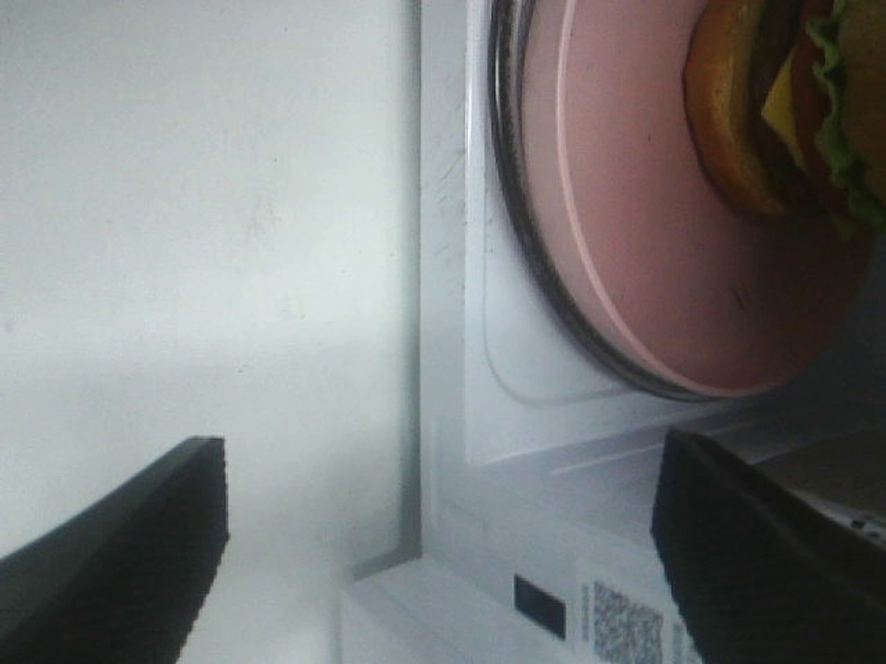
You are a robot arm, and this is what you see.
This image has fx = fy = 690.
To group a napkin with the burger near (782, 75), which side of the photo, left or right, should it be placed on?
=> right
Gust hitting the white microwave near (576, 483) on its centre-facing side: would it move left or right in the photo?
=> right
